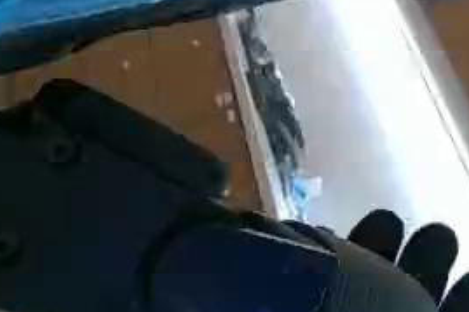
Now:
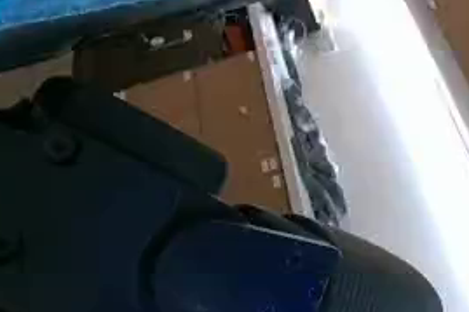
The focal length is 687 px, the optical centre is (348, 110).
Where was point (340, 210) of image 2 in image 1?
[298, 143]
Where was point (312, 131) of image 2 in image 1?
[268, 64]
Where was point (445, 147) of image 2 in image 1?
[402, 78]
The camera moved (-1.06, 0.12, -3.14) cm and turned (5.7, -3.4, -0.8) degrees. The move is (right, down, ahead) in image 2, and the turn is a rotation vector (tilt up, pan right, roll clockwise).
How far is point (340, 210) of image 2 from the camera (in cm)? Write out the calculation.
Same point in image 1: (298, 143)
Lens distortion: small
Without the rotation = (298, 143) rotated by (-5.7, 3.4, 0.8) degrees = (338, 211)
Shift in x = 338 − 340 = -2 px, too small to triangulate
Depth ≈ 272.9 cm
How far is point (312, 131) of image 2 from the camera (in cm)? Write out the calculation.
Same point in image 1: (268, 64)
Lens distortion: small
Without the rotation = (268, 64) rotated by (-5.7, 3.4, 0.8) degrees = (309, 132)
Shift in x = 309 − 312 = -3 px, too small to triangulate
Depth ≈ 291.4 cm
